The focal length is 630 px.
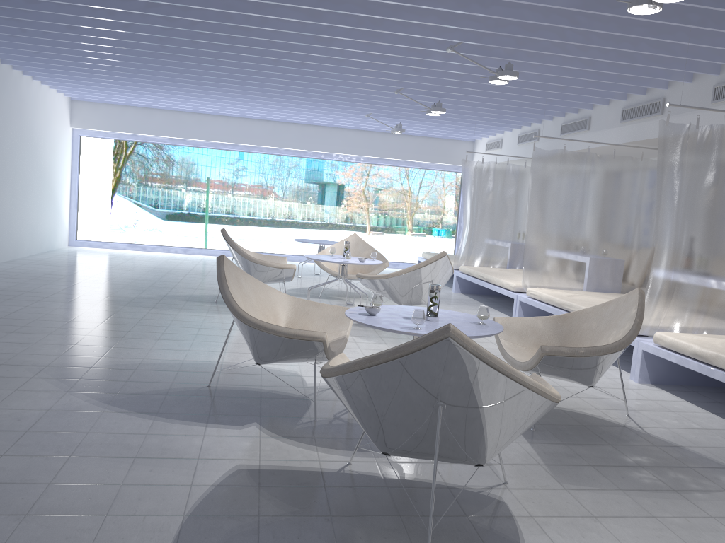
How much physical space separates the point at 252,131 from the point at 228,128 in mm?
411

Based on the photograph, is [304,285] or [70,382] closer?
[70,382]

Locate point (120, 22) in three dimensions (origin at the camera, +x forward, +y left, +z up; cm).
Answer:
(553, 214, 219)

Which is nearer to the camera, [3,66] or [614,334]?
[614,334]

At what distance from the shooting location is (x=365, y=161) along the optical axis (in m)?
11.4

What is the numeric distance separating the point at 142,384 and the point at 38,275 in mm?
4503

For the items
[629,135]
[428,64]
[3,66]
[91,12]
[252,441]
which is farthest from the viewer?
[3,66]

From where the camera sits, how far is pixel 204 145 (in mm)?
10955

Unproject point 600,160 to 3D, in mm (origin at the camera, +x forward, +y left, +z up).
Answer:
(6662, -2528, 1183)

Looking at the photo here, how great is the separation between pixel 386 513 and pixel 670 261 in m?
3.17

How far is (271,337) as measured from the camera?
121 inches

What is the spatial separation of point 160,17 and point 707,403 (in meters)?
5.09

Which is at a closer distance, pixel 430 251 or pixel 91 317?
pixel 91 317

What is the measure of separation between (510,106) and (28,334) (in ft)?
19.9

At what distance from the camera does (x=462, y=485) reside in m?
2.55

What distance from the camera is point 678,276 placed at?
4.52m

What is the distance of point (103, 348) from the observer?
13.8 ft

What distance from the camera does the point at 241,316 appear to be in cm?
310

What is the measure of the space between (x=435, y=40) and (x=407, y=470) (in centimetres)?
386

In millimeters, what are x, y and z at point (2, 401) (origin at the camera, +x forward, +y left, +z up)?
(3055, 1752, -636)

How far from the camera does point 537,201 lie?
259 inches

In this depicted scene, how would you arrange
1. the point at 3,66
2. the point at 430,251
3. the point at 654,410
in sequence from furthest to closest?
the point at 430,251, the point at 3,66, the point at 654,410

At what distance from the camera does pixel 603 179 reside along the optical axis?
21.9ft
